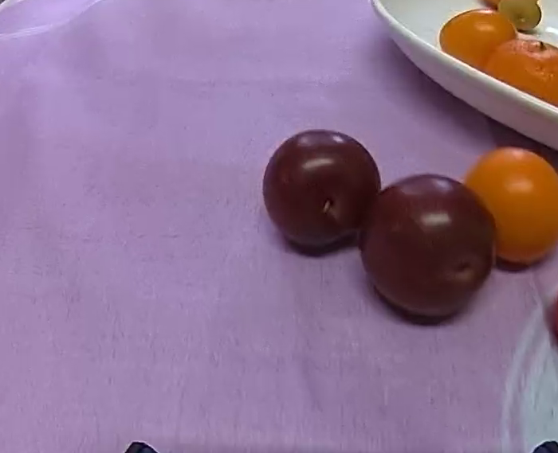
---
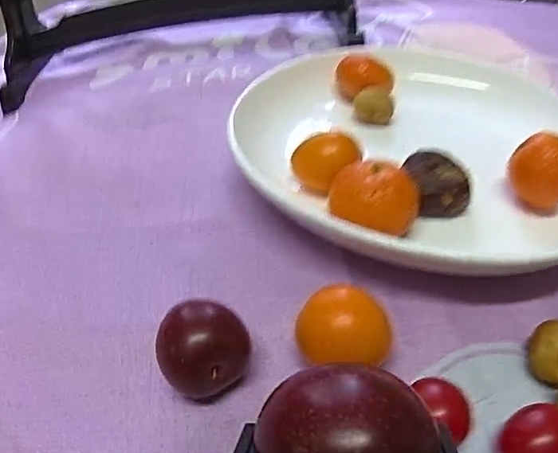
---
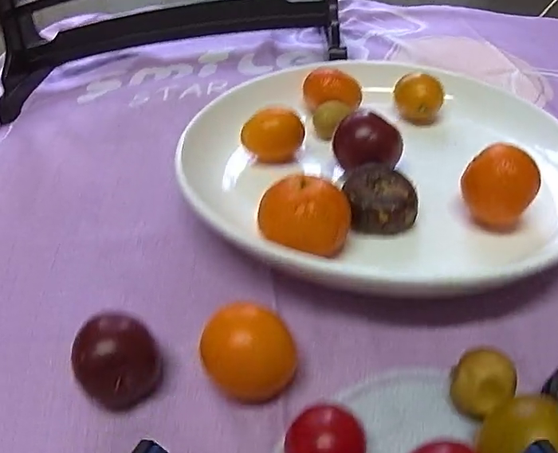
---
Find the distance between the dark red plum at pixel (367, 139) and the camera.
27.2 centimetres.
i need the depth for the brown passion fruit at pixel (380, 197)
24.3 centimetres.
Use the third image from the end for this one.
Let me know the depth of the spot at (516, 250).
14.5 centimetres.
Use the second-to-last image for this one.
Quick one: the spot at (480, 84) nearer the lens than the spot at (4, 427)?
No.
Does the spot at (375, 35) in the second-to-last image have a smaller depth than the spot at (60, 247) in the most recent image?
No.
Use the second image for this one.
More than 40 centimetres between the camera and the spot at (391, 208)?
No.
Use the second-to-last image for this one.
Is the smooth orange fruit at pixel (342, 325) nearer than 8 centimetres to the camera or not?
No.
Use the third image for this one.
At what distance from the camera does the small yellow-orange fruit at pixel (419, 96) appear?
33.3 centimetres.
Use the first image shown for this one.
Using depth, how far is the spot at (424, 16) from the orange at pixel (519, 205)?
18.1 centimetres.
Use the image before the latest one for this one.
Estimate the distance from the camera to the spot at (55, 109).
39.8 centimetres.
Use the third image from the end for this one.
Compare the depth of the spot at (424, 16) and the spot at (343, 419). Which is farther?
The spot at (424, 16).
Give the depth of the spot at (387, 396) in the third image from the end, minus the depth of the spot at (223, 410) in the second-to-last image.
-5.9 centimetres.
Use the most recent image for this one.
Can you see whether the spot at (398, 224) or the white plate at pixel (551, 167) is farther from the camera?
The white plate at pixel (551, 167).
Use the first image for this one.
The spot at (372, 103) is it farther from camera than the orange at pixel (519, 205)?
Yes.
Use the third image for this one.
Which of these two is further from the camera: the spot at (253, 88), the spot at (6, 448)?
The spot at (253, 88).
